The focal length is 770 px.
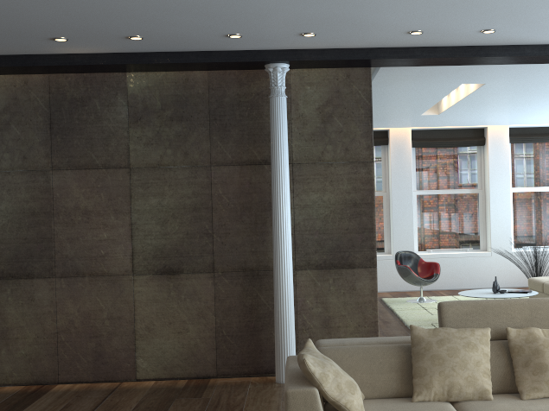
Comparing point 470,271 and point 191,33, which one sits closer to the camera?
point 191,33

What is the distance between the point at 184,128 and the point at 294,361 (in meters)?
3.06

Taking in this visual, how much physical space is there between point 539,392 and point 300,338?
3077 mm

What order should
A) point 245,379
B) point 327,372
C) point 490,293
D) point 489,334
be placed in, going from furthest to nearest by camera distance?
1. point 490,293
2. point 245,379
3. point 489,334
4. point 327,372

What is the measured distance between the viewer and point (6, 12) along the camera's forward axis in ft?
18.0

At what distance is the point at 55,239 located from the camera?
7.31 m

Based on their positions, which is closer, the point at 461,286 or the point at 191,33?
the point at 191,33

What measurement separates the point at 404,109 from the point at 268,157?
446 centimetres

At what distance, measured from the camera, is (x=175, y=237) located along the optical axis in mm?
7276

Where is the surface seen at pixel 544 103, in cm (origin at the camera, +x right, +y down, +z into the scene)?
(387, -147, 1077)

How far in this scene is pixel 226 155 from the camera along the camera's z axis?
286 inches

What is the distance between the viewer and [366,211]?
7.23m

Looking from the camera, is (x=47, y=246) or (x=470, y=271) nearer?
(x=47, y=246)

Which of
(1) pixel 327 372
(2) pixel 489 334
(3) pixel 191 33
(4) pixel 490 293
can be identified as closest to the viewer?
(1) pixel 327 372

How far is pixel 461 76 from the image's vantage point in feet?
27.5

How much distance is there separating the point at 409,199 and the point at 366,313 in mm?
7030

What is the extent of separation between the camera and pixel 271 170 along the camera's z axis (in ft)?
23.0

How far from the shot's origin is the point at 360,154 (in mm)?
7231

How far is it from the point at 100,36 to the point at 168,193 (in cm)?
166

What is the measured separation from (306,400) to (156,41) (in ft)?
11.5

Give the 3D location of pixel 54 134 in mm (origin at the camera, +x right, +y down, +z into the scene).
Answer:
(-2045, -663, 7316)

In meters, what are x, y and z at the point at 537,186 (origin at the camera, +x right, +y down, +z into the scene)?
(4.99, -0.37, 14.26)

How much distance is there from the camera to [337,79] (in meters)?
7.24
